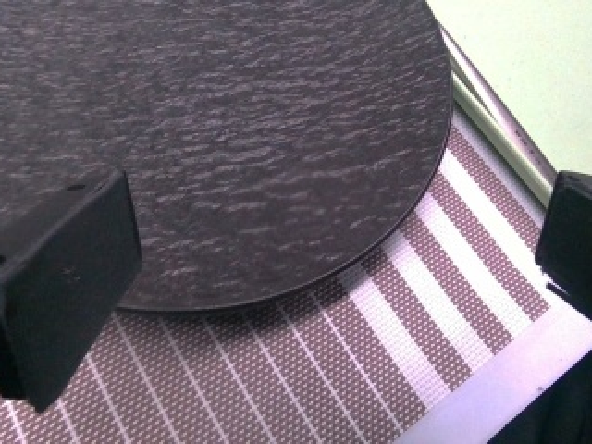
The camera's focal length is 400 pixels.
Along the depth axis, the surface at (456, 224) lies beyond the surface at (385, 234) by 1.1 inches.
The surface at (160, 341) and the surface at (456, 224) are 5.0 inches apart.
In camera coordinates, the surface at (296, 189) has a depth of 6.1 inches.
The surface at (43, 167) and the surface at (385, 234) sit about 5.0 inches from each other.
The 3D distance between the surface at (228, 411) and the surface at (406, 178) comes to 4.1 inches.
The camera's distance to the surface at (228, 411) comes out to 5.4 inches.
